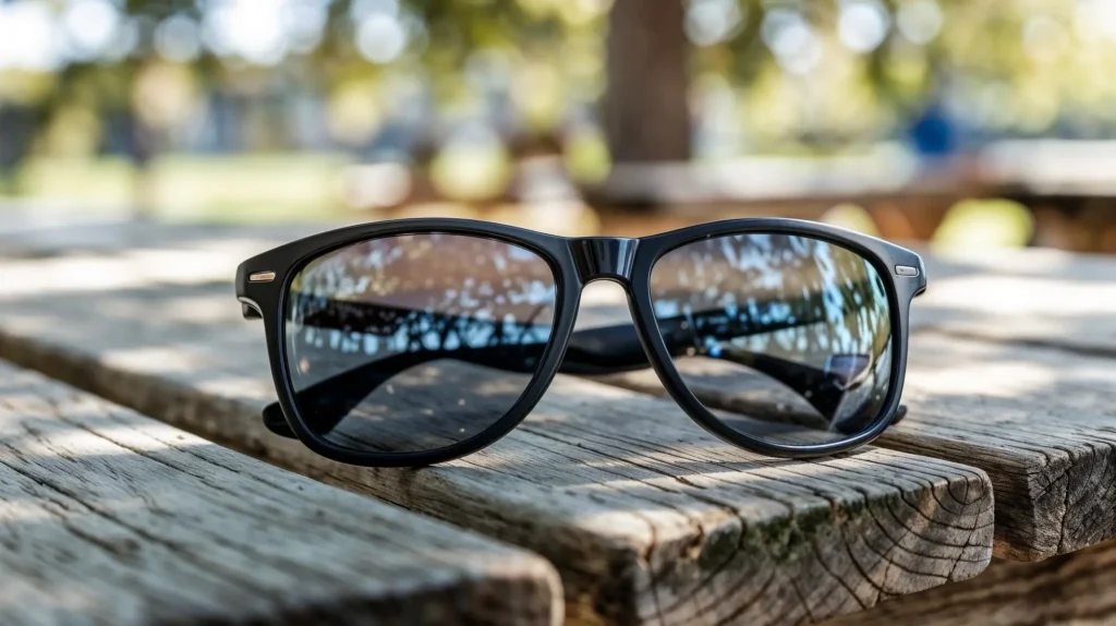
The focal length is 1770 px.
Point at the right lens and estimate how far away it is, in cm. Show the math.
Position in the image: (416, 338)
Edge pixels: (291, 378), (555, 296)
Apparent size = √((555 - 291)² + (378 - 296)²) = 276 px
Real size ≈ 5.9 cm
Depth = focal length · real size / apparent size = 1770 · 5.9 / 276 = 37.8 cm
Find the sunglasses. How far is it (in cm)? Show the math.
Position in the image: (516, 314)
Edge pixels: (270, 336), (907, 325)
Apparent size = √((907 - 270)² + (336 - 325)²) = 637 px
Real size ≈ 13.6 cm
Depth = focal length · real size / apparent size = 1770 · 13.6 / 637 = 37.8 cm
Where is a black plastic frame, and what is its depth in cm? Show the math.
Position in the image: (566, 307)
Edge pixels: (247, 312), (907, 318)
Apparent size = √((907 - 247)² + (318 - 312)²) = 660 px
Real size ≈ 13.4 cm
Depth = focal length · real size / apparent size = 1770 · 13.4 / 660 = 35.9 cm
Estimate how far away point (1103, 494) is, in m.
0.350
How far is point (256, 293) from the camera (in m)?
0.361
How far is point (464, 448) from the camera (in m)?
0.339
